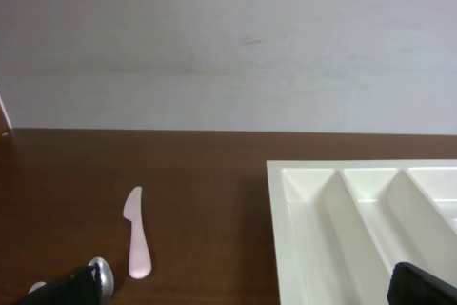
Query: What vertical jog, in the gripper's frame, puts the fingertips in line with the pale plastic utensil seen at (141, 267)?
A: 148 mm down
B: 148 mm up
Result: A
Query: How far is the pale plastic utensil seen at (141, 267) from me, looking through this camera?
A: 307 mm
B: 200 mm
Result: A
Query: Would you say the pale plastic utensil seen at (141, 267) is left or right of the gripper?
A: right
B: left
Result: B
